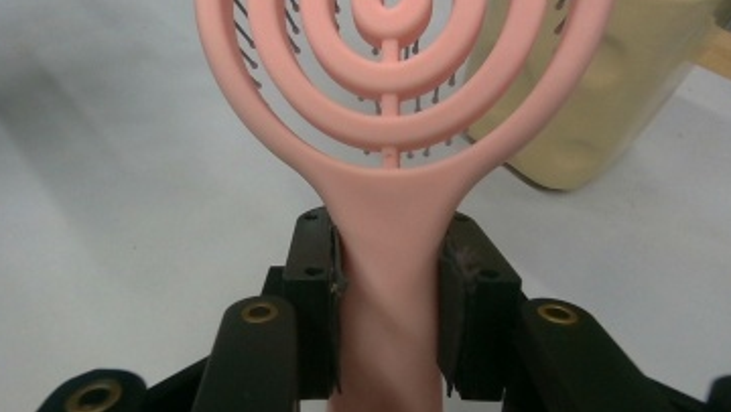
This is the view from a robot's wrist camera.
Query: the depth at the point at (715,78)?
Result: 0.30 metres
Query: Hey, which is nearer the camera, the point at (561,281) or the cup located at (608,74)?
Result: the cup located at (608,74)
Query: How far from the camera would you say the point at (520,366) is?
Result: 0.07 metres
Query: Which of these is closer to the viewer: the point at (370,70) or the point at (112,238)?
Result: the point at (370,70)
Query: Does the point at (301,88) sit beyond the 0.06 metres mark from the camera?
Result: yes
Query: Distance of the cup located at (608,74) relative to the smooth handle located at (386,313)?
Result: 0.14 metres
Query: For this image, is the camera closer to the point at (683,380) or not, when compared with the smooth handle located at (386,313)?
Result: no
